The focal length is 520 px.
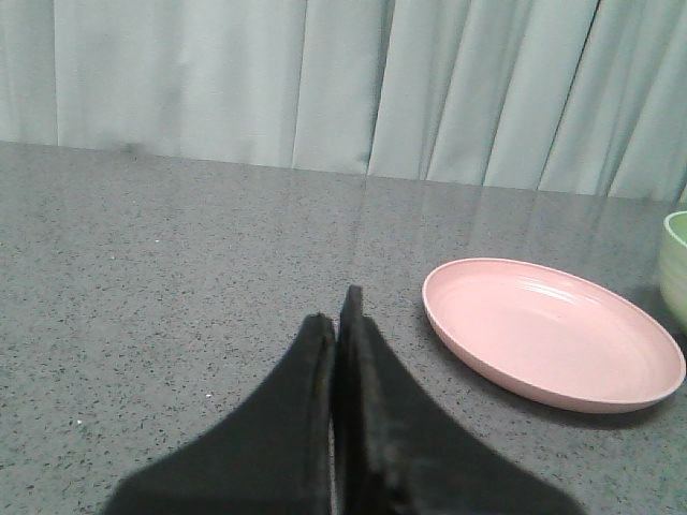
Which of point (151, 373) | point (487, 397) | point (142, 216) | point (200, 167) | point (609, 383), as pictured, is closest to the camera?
point (151, 373)

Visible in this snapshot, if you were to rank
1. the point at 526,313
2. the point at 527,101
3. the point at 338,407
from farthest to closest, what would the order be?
the point at 527,101
the point at 526,313
the point at 338,407

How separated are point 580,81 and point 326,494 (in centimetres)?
84.4

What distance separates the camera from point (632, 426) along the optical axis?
0.35 metres

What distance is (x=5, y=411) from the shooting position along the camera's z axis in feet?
0.97

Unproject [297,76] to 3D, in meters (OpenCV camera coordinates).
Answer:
(-0.064, -0.218, 0.731)

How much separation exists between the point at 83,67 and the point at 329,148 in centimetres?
34.1

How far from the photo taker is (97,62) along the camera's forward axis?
68.5cm

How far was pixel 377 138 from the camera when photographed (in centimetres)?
78.3

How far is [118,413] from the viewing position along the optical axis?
11.99 inches

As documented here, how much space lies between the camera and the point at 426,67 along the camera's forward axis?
0.75 meters

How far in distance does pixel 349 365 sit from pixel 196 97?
0.69m

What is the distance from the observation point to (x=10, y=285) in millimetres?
408

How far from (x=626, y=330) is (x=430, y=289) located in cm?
16.5

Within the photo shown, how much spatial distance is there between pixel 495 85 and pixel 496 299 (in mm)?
422

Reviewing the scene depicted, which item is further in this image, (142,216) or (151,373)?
(142,216)

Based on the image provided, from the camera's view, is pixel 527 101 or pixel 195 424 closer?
pixel 195 424

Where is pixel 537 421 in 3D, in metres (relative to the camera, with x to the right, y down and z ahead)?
(0.126, 0.122, 0.345)

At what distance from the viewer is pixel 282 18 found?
0.70m

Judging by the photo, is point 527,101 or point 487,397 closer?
point 487,397

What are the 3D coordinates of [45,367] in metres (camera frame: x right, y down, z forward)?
(-0.187, 0.084, 0.332)

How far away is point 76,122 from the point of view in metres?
0.72

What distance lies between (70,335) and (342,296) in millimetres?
210
